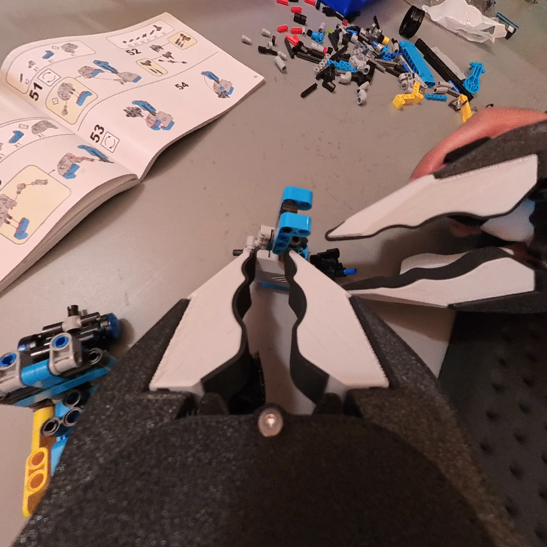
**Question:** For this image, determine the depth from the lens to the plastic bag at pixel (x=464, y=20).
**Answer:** roughly 407 millimeters

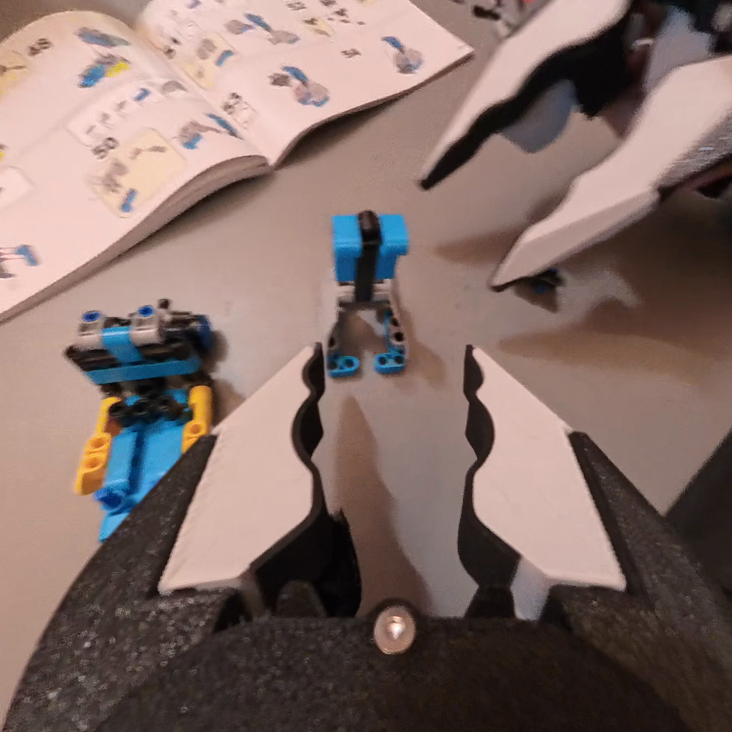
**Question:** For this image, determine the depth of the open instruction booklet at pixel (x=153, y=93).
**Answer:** roughly 214 millimeters

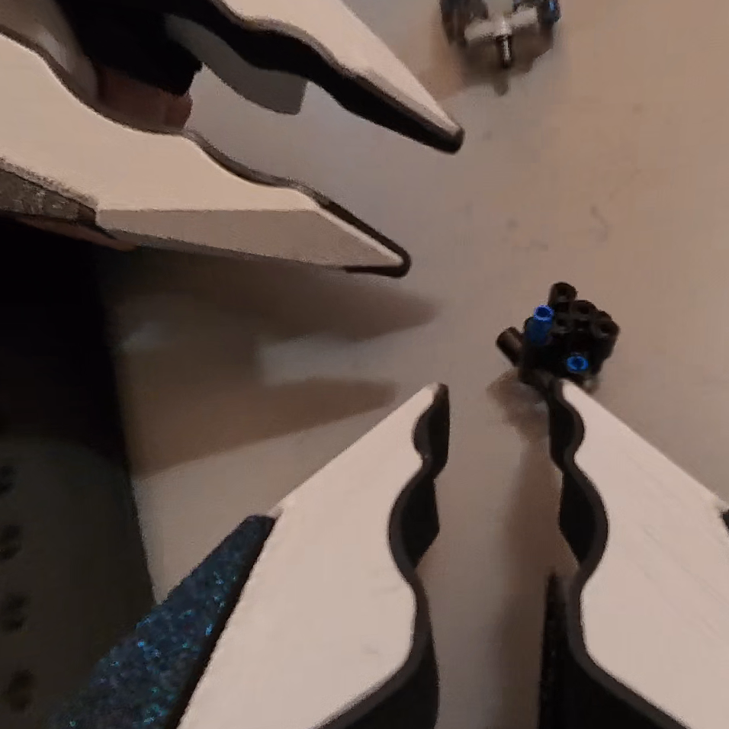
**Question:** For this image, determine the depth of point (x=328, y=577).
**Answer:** roughly 82 millimeters

